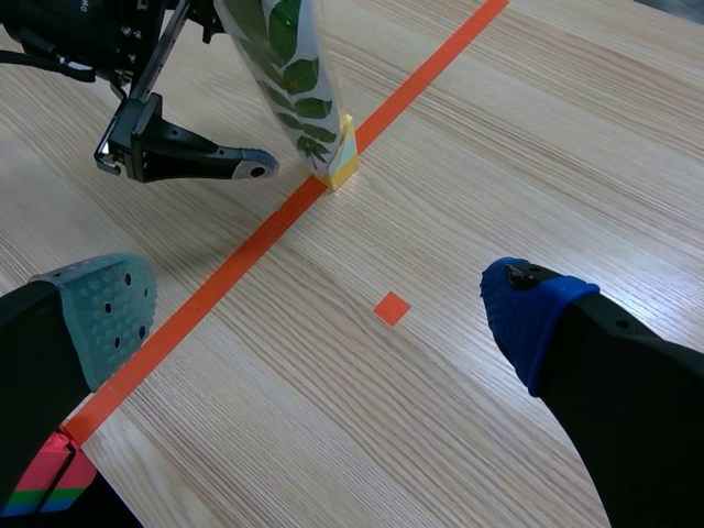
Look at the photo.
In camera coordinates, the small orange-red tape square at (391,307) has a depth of 31.8 cm.
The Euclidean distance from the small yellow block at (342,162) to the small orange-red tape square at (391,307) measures 12.0 cm.
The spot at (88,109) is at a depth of 42.4 cm.
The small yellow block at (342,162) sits 34.0 cm from the camera.
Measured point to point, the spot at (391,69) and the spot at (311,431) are 32.9 cm apart.
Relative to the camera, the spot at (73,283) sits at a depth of 8.7 cm.
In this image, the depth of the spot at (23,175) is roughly 39.6 cm.
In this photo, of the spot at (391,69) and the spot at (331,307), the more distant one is the spot at (391,69).
